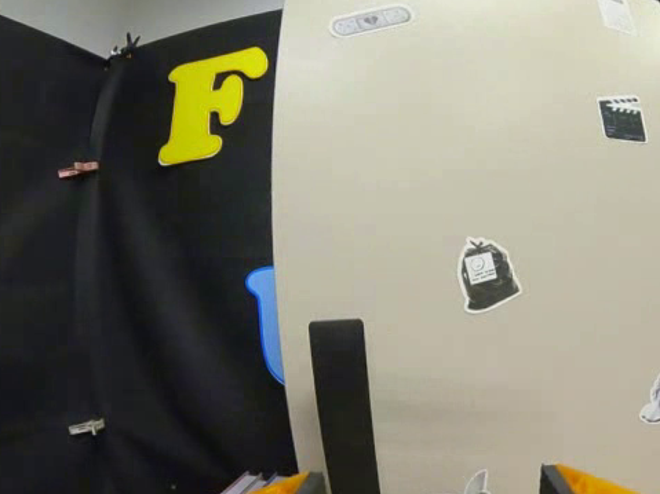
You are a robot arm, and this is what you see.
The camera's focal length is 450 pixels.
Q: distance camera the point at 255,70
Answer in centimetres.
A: Approximately 94.1 cm.
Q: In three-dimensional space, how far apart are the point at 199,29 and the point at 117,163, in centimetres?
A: About 43.2 cm apart.
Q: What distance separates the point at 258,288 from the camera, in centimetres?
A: 91.8 cm, roughly.
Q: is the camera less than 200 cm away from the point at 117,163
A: Yes
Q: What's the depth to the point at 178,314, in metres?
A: That's 0.960 m.
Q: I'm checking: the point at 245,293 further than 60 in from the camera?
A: No
